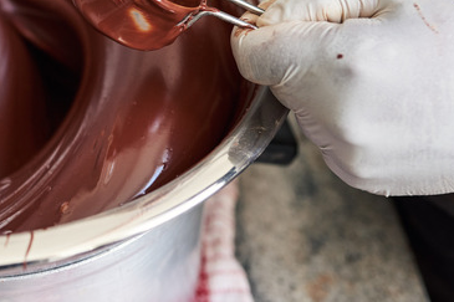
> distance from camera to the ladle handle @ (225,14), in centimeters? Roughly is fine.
about 53 centimeters
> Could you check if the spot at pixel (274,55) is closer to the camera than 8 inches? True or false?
false
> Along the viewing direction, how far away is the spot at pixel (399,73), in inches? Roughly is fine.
about 20 inches
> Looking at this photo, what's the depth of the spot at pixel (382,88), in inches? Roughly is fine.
about 20 inches
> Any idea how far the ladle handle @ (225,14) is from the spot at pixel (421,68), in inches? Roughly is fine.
about 4 inches
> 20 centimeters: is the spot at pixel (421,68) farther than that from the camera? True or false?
true
